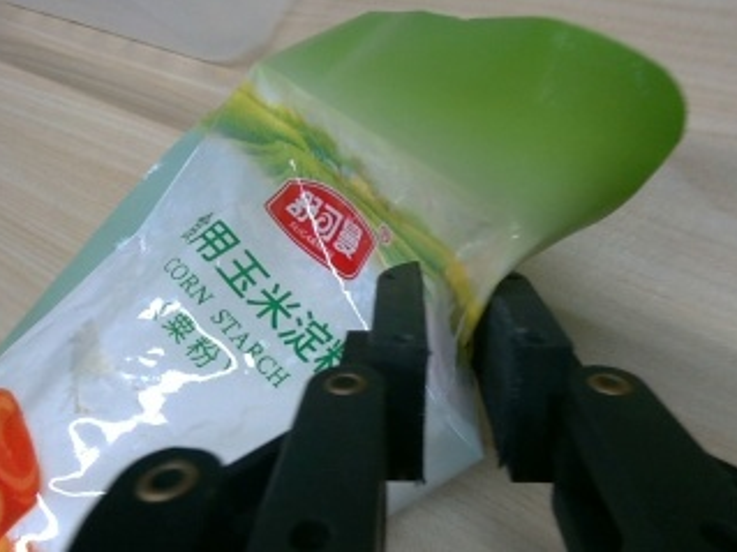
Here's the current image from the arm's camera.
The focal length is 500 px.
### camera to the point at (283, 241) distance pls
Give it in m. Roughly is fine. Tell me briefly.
Estimated at 0.12 m.

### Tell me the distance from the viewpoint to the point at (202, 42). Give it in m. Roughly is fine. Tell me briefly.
Maybe 0.22 m.

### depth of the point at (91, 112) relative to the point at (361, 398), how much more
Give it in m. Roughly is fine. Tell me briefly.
0.17 m.

